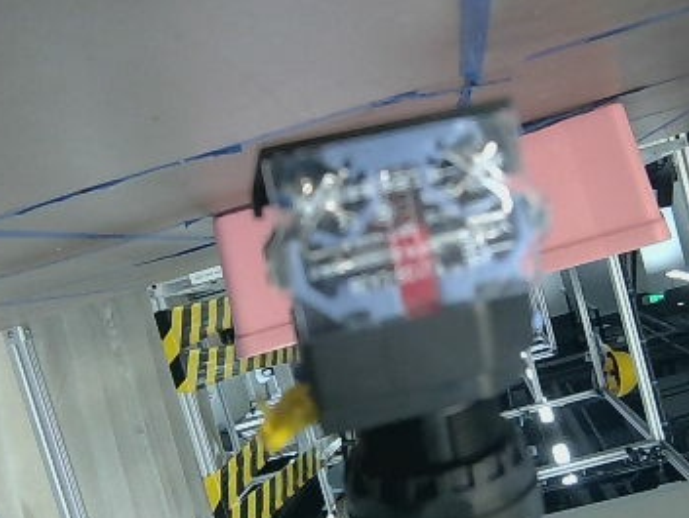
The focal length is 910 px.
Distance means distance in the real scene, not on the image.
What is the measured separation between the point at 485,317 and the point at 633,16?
0.931ft

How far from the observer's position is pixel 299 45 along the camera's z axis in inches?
10.86

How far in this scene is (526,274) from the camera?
4.66 inches

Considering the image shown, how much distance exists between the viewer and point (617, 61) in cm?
47.1

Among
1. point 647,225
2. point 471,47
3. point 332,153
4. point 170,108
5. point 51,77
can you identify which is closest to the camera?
point 332,153

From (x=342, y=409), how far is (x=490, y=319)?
0.023m

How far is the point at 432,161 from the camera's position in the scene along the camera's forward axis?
4.51 inches

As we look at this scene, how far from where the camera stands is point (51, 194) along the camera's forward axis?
1.339 feet

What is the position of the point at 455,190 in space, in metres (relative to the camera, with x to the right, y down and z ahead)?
(0.014, -0.009, 0.115)

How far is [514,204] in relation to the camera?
0.117 meters

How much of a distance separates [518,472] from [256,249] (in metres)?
0.531

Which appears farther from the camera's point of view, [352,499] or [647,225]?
[647,225]

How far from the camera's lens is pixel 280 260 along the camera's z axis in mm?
116

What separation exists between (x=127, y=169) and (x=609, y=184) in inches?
13.95

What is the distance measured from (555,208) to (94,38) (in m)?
0.454

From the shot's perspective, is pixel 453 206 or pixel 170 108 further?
pixel 170 108

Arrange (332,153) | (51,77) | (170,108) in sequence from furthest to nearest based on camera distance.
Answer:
1. (170,108)
2. (51,77)
3. (332,153)

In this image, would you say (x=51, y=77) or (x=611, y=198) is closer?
(x=51, y=77)

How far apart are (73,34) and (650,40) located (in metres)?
0.299

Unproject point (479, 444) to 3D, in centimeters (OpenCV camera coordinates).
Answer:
(1.9, 2.6, 12.4)

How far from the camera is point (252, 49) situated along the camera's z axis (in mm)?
268

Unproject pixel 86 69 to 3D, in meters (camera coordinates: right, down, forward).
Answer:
(-0.066, -0.048, 0.244)

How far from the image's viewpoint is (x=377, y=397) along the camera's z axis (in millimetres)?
117
